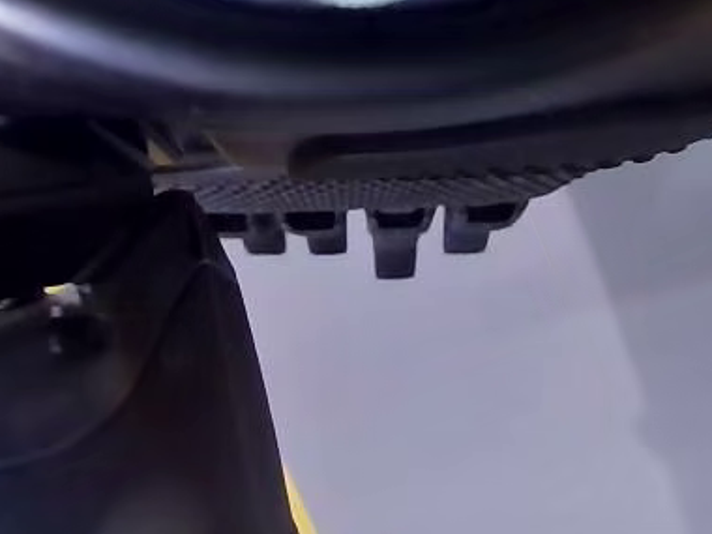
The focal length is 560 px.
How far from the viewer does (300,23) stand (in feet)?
0.185

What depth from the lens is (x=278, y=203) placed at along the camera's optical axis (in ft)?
0.293

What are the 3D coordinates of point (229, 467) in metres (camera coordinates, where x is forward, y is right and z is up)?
(0.067, -0.016, -0.025)

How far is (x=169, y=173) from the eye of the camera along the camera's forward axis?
0.240 ft

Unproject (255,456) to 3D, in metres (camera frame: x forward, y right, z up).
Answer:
(0.074, -0.014, -0.026)

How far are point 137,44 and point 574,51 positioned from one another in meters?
0.040

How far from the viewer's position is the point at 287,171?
0.071 metres

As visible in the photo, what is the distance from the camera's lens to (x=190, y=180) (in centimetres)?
7.7

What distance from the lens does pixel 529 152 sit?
0.226 ft

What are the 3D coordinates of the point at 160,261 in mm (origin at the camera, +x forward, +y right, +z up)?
(61, -22, 1)

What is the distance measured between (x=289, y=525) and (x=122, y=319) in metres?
0.048

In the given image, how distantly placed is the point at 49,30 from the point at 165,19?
1.0 cm

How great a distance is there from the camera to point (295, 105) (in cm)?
5.8

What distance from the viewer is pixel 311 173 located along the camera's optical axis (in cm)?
7.1

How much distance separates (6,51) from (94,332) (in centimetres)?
2.7

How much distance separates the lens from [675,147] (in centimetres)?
7.1
